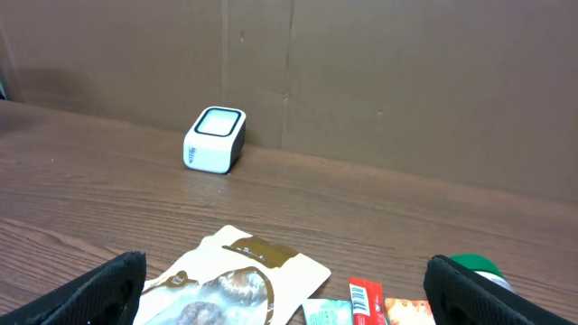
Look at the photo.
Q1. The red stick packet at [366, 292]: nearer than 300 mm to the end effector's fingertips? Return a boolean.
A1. true

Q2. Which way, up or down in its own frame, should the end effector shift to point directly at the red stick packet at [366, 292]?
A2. down

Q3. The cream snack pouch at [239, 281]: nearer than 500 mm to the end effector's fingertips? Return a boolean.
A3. true

